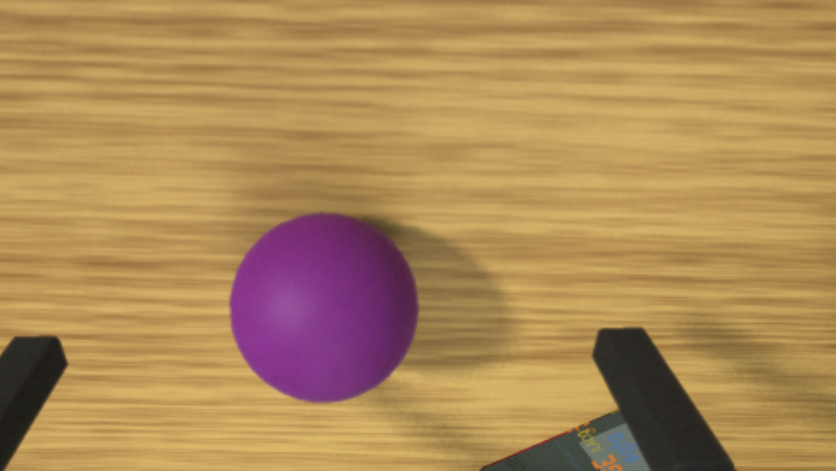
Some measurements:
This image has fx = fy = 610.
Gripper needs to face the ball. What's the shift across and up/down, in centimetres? left by 0.1 centimetres, up by 0.7 centimetres
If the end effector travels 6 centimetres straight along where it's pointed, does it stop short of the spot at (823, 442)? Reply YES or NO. NO
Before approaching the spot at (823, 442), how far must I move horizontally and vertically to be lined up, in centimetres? right by 15.2 centimetres, down by 7.5 centimetres
